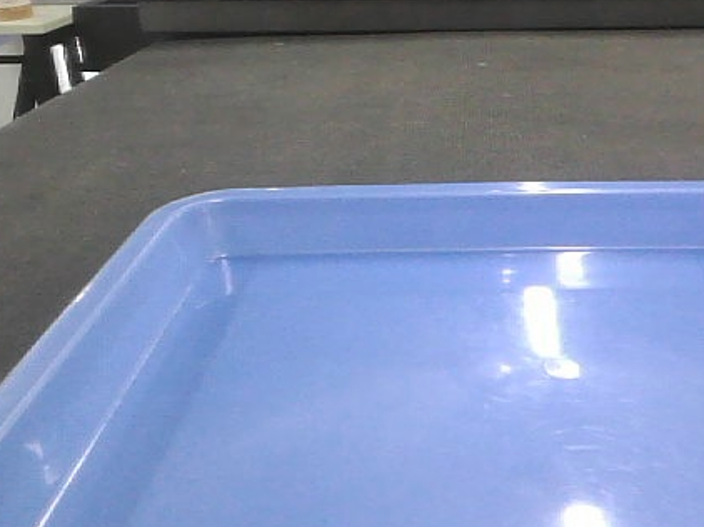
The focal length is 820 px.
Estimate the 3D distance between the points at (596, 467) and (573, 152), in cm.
34.2
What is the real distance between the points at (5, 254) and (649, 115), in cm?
46.8
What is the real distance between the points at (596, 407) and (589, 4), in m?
0.76
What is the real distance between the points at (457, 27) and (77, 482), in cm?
80.0
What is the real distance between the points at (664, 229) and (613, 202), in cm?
3.0
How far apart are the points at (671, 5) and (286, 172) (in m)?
0.59
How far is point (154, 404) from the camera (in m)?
0.31
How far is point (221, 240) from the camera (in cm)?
42.7
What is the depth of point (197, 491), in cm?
26.9
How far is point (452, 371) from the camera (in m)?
0.33
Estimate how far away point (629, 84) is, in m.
0.74
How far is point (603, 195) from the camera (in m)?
0.43
